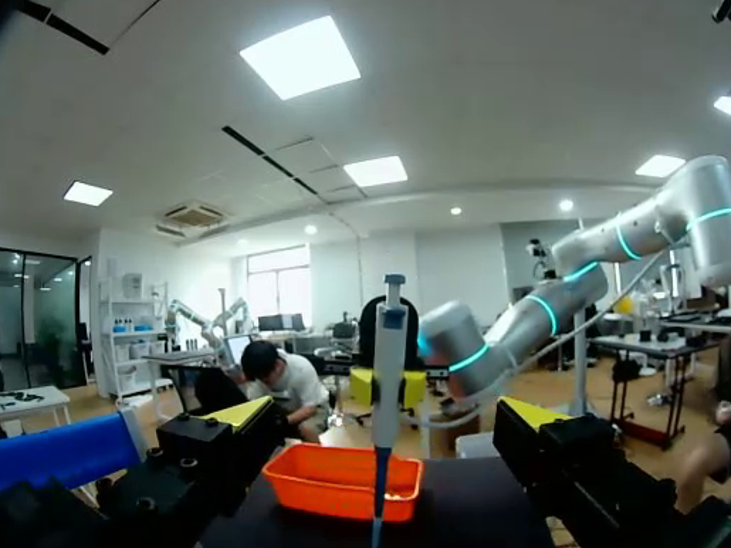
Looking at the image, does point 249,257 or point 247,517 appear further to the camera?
point 249,257

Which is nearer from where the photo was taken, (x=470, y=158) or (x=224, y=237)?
(x=470, y=158)

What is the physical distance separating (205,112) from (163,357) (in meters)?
2.394

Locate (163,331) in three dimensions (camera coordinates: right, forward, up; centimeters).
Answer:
(-324.9, 399.1, -86.1)

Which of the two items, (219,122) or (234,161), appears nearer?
(219,122)

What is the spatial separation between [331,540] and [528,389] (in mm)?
3593

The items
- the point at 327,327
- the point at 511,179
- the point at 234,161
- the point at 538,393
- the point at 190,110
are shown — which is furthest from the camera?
the point at 327,327

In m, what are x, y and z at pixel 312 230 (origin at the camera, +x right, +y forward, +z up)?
(-0.871, 4.923, 0.720)

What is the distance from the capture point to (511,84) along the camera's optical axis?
1.693 m

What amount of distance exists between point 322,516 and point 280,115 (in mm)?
2399

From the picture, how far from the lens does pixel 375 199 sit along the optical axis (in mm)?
3931

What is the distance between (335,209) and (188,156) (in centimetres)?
219.6

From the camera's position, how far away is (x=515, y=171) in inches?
124.52

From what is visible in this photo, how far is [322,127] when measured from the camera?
2.292 meters

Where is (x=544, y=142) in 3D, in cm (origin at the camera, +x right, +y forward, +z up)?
(176.4, 243.9, 135.8)

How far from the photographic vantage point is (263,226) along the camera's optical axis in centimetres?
442.3

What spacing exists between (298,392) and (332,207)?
290.5cm

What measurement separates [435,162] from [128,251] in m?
4.639

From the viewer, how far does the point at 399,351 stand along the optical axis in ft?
0.756

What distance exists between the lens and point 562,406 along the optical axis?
1.993 metres

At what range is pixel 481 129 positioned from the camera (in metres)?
2.366

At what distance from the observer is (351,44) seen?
140.8cm

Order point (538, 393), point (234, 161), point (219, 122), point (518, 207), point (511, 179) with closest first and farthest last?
1. point (219, 122)
2. point (234, 161)
3. point (538, 393)
4. point (511, 179)
5. point (518, 207)
